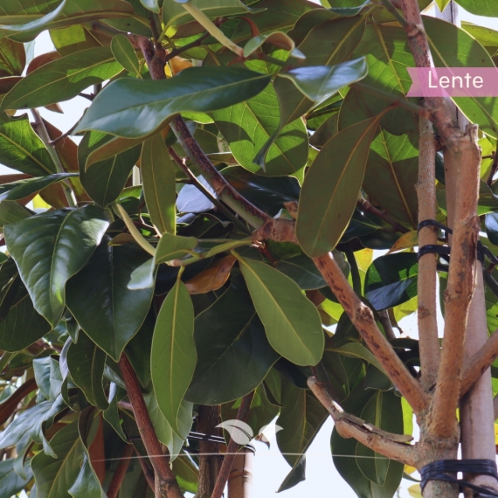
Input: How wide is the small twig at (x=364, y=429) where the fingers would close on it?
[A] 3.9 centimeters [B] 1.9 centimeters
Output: B
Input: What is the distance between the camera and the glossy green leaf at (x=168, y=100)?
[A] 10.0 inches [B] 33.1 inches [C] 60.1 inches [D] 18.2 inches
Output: B
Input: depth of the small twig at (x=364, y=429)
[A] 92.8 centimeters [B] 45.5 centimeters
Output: A
